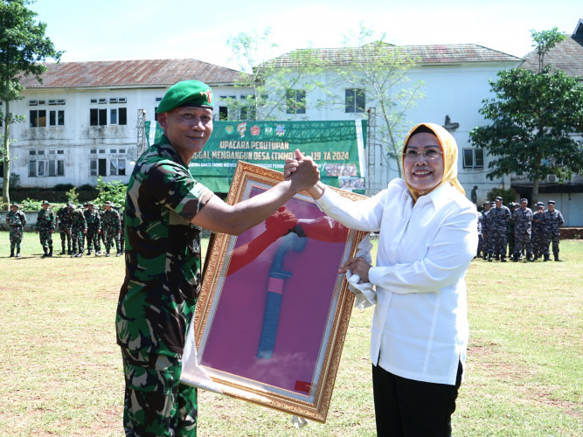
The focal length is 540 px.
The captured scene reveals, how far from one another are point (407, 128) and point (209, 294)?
32033 millimetres

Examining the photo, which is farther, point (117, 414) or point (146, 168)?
point (117, 414)

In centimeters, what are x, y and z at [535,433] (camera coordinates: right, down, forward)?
(184, 163, 406)

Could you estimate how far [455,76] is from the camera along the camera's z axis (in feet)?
113

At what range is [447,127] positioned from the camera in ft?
110

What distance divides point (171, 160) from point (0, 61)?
37.2 meters

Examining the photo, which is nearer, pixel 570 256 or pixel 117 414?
pixel 117 414

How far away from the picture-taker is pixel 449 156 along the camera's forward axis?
8.70 ft

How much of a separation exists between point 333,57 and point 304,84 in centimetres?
323

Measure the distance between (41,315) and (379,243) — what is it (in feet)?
24.3

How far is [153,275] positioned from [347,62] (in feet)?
111

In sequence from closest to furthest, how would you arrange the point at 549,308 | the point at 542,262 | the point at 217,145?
the point at 549,308, the point at 542,262, the point at 217,145

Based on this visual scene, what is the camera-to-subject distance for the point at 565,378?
5396mm

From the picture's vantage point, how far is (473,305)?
955 cm

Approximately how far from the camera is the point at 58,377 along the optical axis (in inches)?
214

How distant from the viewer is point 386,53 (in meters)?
32.8

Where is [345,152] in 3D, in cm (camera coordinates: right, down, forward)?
(229, -278, 2272)

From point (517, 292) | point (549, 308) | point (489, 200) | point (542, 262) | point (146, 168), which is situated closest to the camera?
point (146, 168)

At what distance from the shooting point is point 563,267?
1587 centimetres

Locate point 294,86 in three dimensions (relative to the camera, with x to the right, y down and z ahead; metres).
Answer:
(0.17, -8.45, 34.37)

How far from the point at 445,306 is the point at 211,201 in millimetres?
1214

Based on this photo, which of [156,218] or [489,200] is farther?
[489,200]

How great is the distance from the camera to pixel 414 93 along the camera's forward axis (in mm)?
33400
